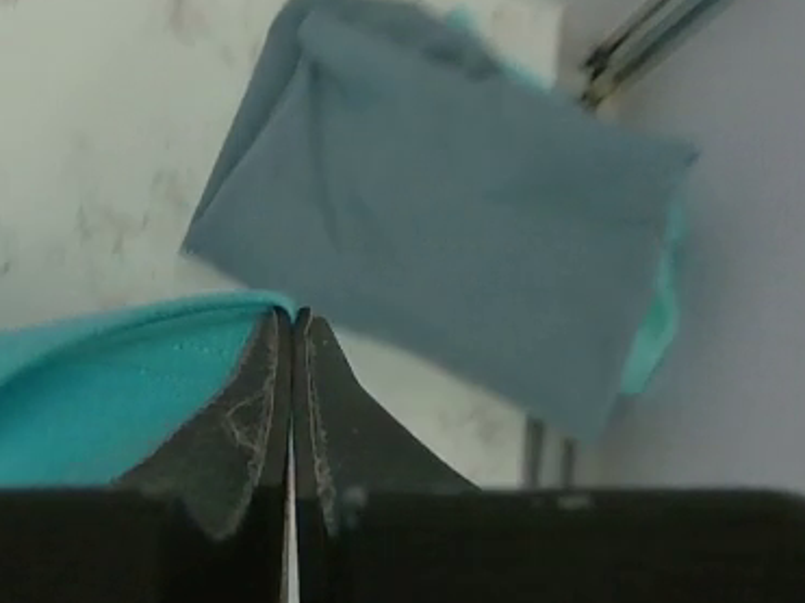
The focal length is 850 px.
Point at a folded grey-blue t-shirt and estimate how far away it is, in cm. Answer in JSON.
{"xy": [448, 209], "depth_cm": 48.2}
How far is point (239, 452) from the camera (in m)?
0.088
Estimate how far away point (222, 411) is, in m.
0.100
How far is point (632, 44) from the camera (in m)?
0.617
